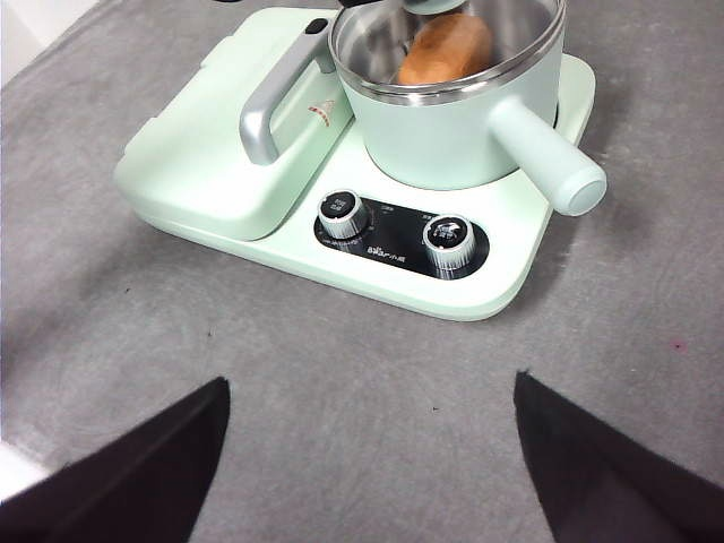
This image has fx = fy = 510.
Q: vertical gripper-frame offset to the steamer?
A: up 4.0 cm
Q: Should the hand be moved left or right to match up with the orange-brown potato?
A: right
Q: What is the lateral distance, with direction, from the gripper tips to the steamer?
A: right 5.1 cm
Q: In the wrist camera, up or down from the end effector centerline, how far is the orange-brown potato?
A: up 8.6 cm
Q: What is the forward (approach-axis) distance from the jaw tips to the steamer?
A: ~22.8 cm
